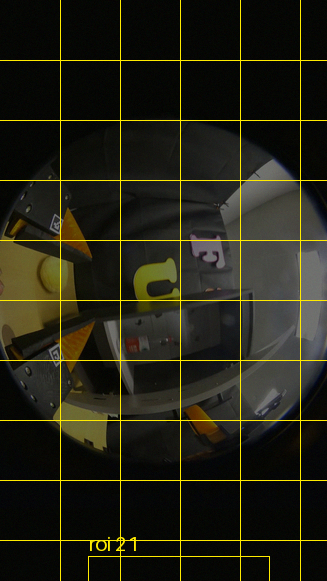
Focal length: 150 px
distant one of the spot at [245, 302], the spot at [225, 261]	The spot at [225, 261]
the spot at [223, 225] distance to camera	1120 mm
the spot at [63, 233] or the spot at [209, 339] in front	The spot at [63, 233]
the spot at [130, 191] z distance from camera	803 mm
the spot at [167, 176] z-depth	746 mm
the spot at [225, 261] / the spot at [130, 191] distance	1016 mm
